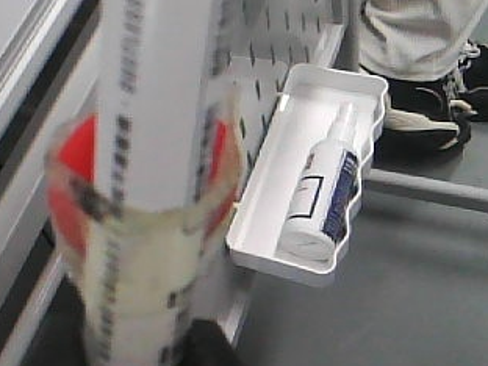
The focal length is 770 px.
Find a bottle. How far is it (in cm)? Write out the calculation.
Position in the image: (315, 227)
Edges: (302, 174), (357, 191)
Size in the image = sqrt((357 - 302)^2 + (191 - 174)^2) = 58 px
True size: about 4.4 cm
Distance from the camera = focal length * true size / size in the image = 770 * 4.4 / 58 = 58.4 cm
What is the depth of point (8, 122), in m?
0.29
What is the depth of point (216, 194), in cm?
10.2
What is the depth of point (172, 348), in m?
0.11
